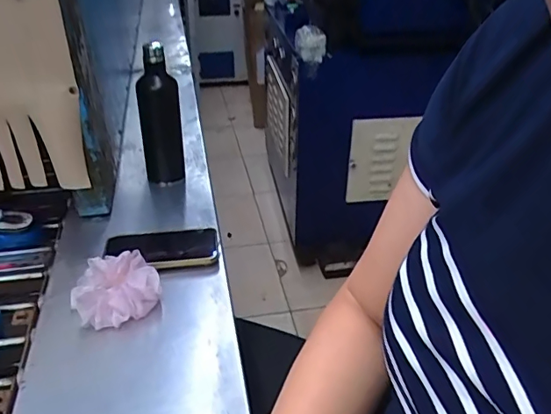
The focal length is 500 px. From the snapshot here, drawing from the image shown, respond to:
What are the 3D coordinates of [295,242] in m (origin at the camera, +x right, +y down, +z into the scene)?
(0.076, 0.137, 1.931)

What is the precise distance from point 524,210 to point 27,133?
790mm

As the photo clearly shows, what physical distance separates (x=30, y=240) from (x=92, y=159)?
17.3cm

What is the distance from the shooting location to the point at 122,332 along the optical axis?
0.628 m

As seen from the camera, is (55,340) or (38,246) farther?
(38,246)

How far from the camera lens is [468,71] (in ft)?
0.990

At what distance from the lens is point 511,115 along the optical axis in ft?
0.862

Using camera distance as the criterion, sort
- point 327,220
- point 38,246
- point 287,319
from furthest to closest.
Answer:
point 327,220, point 287,319, point 38,246

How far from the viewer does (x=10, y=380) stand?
23.63 inches

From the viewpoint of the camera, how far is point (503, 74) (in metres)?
0.278

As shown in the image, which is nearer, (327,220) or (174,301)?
(174,301)

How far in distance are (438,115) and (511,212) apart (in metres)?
0.102

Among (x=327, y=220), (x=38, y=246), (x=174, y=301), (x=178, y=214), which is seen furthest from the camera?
(x=327, y=220)

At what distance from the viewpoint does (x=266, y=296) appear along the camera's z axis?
5.980 ft

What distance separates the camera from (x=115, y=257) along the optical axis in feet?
2.204

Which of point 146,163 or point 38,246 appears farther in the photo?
point 146,163

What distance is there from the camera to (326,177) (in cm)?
189.5

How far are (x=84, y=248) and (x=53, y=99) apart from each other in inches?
9.02

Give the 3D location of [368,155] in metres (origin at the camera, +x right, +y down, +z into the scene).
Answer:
(0.324, -0.180, 1.756)

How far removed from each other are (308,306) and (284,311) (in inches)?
3.65

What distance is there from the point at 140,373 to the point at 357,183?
134.4 cm

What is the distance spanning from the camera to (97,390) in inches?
21.78

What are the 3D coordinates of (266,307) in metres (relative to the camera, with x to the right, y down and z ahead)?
(-0.033, 0.357, 1.779)
